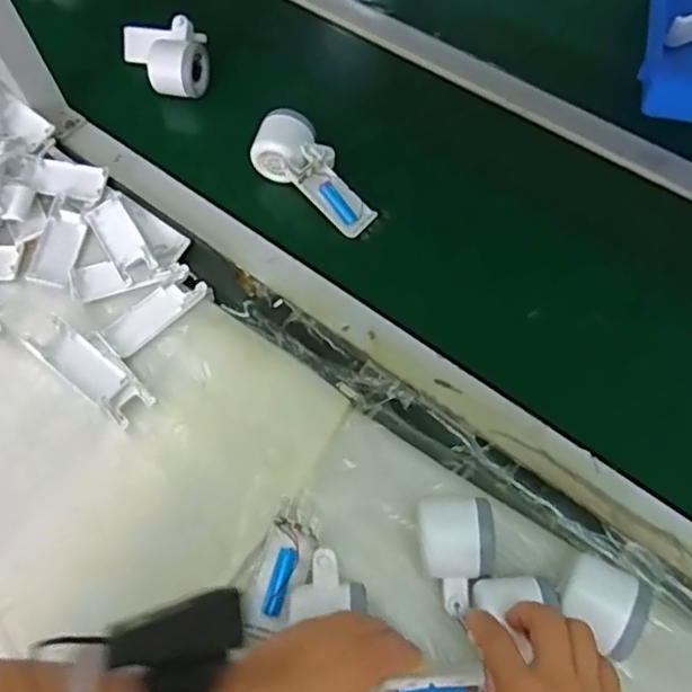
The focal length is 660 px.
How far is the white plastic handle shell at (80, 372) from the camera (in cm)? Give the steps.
Edges: (50, 321), (152, 405)
Actual span: about 12.0 cm
Span in pixels = sqrt((152 - 50)^2 + (405 - 321)^2) = 132 px
Depth = focal length * actual span / span in pixels = 660 * 12.0 / 132 = 60.0 cm
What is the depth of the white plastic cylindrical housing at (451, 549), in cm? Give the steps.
Edges: (451, 496), (459, 617)
Actual span: about 9.1 cm
Span in pixels = sqrt((459 - 451)^2 + (617 - 496)^2) = 121 px
Depth = focal length * actual span / span in pixels = 660 * 9.1 / 121 = 49.6 cm
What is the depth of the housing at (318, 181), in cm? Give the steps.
Edges: (260, 123), (365, 229)
Actual span: about 15.6 cm
Span in pixels = sqrt((365 - 260)^2 + (229 - 123)^2) = 149 px
Depth = focal length * actual span / span in pixels = 660 * 15.6 / 149 = 69.1 cm
